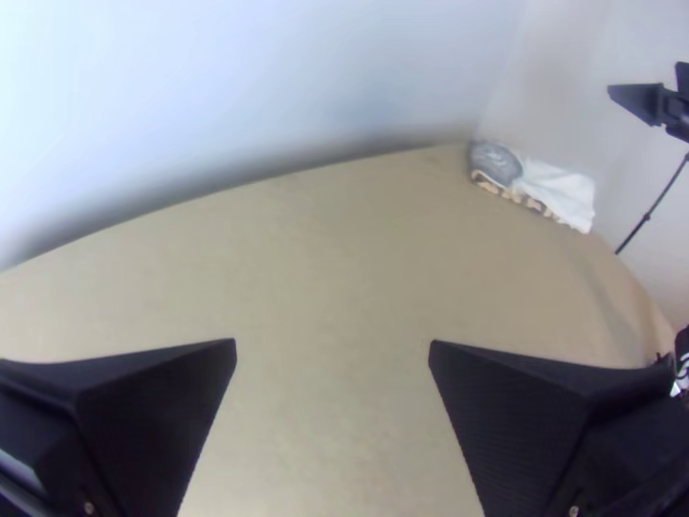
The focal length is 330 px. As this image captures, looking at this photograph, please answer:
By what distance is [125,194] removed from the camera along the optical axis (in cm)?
52.8

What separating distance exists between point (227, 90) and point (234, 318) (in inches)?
16.58

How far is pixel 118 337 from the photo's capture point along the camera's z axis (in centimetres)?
27.6

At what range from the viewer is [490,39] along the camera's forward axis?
770 millimetres

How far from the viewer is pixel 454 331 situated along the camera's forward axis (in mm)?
367

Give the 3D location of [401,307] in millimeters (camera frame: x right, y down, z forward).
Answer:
(66, 57, 375)

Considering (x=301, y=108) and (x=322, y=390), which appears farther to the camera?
(x=301, y=108)

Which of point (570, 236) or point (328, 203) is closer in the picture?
point (328, 203)

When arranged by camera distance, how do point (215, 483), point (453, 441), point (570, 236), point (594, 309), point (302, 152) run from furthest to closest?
point (302, 152), point (570, 236), point (594, 309), point (453, 441), point (215, 483)

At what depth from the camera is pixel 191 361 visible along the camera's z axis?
7.7 centimetres

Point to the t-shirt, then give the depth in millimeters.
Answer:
(560, 189), 602 millimeters

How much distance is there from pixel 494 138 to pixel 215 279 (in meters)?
1.112

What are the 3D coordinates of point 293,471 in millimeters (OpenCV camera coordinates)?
(-41, 179, 233)

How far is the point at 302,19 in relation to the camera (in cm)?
48.4

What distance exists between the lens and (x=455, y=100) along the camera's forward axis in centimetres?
89.2

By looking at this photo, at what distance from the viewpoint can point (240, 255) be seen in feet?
1.249

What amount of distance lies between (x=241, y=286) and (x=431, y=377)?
227mm

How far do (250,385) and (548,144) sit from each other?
111.7 centimetres
